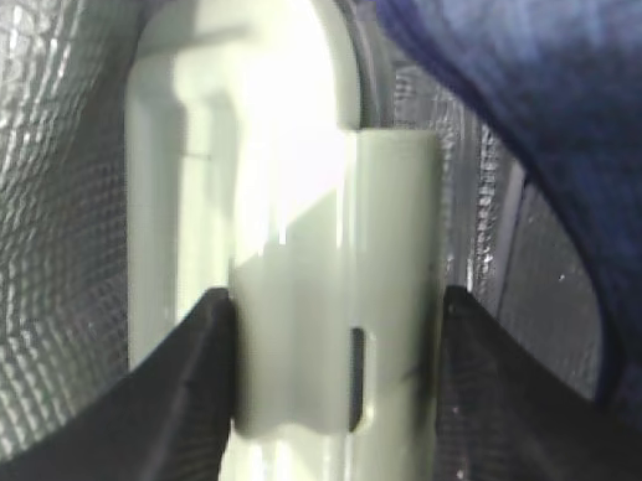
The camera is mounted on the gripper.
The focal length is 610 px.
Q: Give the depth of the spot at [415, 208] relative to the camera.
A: Approximately 9.4 centimeters
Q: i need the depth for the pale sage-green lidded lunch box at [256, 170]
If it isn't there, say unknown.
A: Approximately 9.6 centimeters
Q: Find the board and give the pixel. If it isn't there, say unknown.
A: unknown
